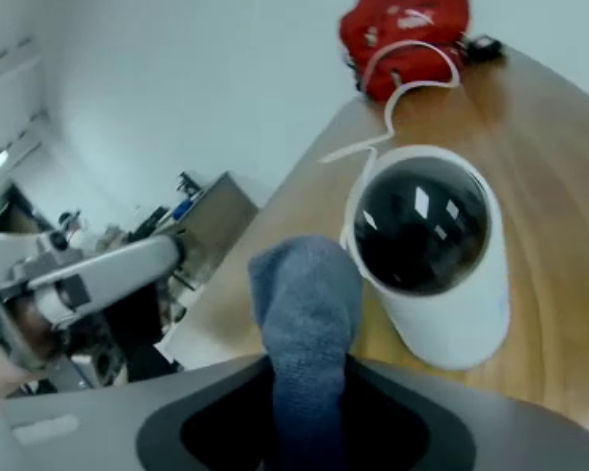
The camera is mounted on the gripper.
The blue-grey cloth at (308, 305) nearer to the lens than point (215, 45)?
Yes.
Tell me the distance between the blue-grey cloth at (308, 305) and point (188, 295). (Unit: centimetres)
Close to 285.3 cm.
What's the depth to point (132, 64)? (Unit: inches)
That's 48.9 in.
